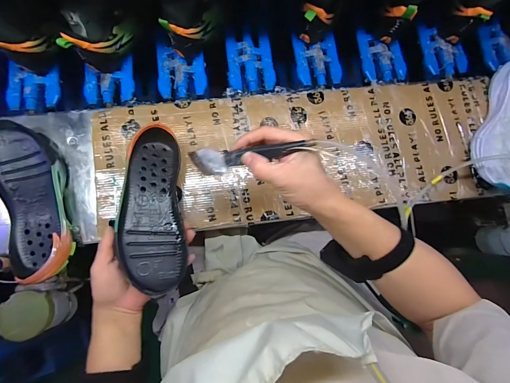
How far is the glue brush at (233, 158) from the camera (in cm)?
34.5
